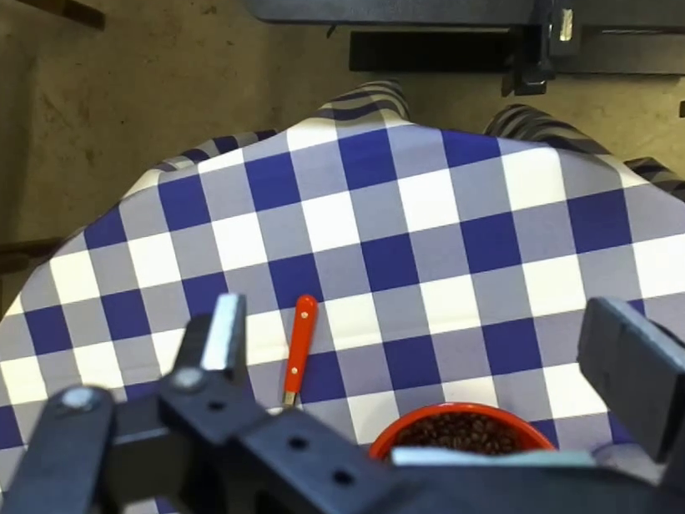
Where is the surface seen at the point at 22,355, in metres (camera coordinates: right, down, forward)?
(-0.307, 0.094, 0.567)

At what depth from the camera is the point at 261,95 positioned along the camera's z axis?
1.213 meters

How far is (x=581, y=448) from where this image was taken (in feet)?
1.682

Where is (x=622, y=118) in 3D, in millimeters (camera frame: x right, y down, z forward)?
(508, -254, 1156)

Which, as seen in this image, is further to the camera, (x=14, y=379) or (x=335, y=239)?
(x=14, y=379)

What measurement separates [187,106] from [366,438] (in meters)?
0.915

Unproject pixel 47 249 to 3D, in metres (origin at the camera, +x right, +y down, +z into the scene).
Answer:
(-0.618, -0.015, 1.242)

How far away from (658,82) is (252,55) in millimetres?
751

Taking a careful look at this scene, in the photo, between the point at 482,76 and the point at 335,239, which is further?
the point at 482,76

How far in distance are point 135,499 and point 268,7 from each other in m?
0.383

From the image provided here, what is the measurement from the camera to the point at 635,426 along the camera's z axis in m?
0.142

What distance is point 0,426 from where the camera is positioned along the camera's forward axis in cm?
58.2

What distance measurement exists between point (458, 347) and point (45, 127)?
114.3 cm

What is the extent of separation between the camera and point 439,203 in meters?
0.500

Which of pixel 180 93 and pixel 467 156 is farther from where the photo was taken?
pixel 180 93

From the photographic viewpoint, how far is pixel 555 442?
0.515 m

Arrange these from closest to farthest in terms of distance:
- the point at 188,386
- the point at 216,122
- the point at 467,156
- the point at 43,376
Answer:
the point at 188,386, the point at 467,156, the point at 43,376, the point at 216,122

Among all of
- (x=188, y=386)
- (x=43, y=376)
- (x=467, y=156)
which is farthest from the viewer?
(x=43, y=376)

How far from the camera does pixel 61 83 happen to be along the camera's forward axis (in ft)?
4.190

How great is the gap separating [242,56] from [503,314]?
896 mm

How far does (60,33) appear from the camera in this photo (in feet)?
4.132

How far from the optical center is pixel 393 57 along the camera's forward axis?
43.69 inches

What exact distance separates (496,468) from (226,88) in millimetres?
1214
